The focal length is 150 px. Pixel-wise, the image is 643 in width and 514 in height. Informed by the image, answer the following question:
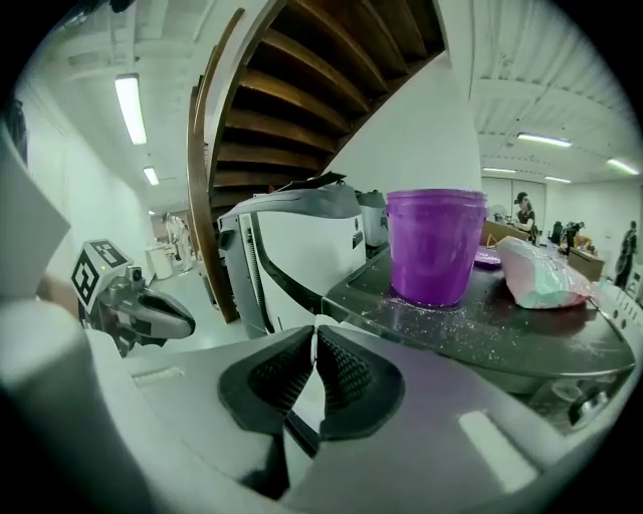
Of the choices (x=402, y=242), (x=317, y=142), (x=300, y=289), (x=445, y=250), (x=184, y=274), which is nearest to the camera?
(x=445, y=250)

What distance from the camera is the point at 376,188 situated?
134.9 centimetres

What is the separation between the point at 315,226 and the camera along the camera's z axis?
18.16 inches

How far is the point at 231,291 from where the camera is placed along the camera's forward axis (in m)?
1.382

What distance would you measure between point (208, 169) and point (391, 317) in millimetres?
1461

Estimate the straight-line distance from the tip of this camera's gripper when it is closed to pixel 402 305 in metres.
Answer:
0.168

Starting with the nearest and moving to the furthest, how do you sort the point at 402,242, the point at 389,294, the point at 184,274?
the point at 402,242 → the point at 389,294 → the point at 184,274

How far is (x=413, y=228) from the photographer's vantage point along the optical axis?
190 mm

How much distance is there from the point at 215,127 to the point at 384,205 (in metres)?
1.369

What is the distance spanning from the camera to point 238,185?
1.253m

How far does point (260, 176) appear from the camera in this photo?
138.0cm

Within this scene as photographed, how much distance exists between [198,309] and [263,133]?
2.098m

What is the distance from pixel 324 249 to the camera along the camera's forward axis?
1.587ft

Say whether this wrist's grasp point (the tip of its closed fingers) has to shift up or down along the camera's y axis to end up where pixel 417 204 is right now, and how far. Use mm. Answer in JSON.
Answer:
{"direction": "up", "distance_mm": 119}

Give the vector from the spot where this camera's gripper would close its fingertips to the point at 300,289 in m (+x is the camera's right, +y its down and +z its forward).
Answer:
(-0.058, 0.072, 0.413)

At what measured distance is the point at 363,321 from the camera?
19.7cm

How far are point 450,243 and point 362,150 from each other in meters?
1.555

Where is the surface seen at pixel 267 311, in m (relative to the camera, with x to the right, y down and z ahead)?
(-0.223, 0.250, 0.614)

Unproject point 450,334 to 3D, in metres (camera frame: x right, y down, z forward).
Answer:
(0.158, 0.098, 0.136)

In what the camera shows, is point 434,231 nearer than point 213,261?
Yes

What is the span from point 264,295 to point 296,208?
37.6 centimetres

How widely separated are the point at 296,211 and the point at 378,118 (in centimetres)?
146.0

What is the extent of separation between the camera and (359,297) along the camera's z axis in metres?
0.244

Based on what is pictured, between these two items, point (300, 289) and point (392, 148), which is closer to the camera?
point (300, 289)

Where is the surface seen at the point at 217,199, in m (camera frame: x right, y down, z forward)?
(-0.978, -0.525, 1.254)

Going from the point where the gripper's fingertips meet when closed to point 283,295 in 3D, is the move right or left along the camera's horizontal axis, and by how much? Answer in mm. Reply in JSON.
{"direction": "left", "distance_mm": 125}

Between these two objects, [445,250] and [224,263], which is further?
[224,263]
